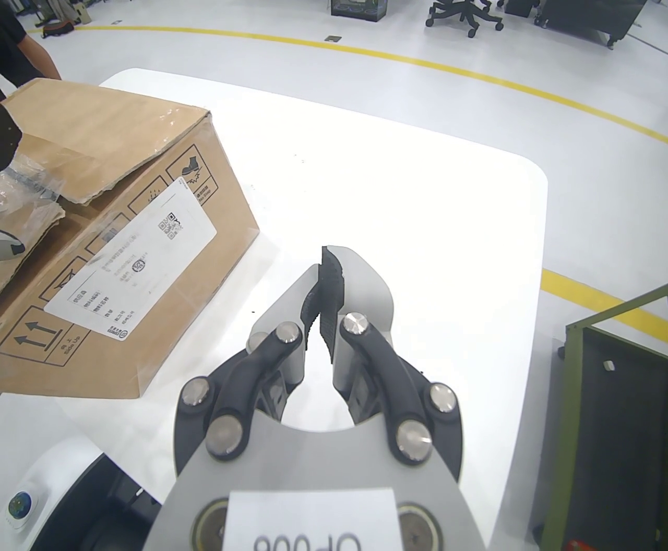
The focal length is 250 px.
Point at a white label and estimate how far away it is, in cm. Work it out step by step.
Location: (130, 255)
Opposite edges: (81, 326), (195, 196)
Apparent size = sqrt((195 - 81)**2 + (326 - 196)**2) = 173 px
True size ~ 12.9 cm
Distance from the camera = focal length * true size / apparent size = 250 * 12.9 / 173 = 18.6 cm
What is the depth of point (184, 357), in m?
0.27
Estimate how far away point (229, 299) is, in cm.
29.9
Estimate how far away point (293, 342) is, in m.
0.08
